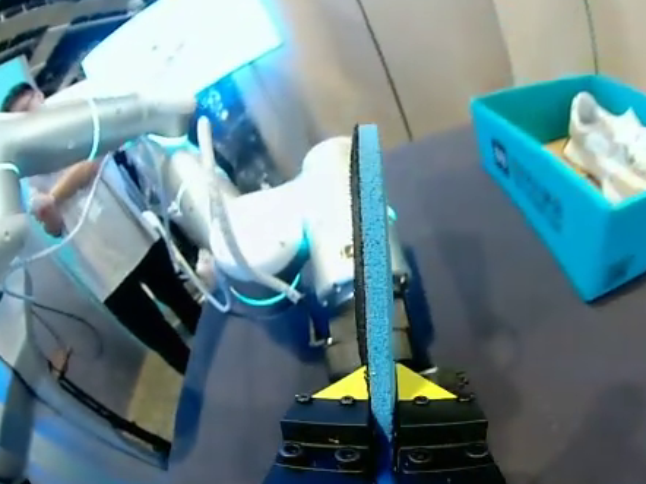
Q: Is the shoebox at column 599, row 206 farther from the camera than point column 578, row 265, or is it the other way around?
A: point column 578, row 265
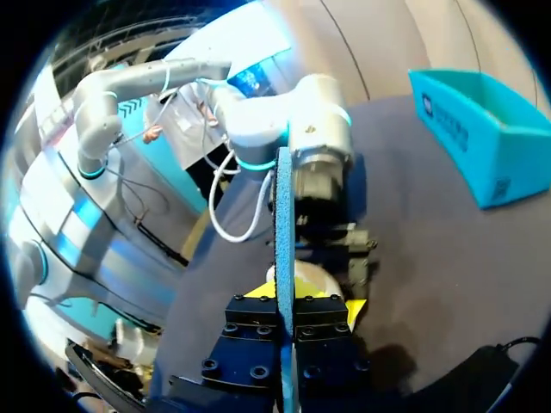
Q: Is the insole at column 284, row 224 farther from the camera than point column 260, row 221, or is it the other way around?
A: point column 260, row 221
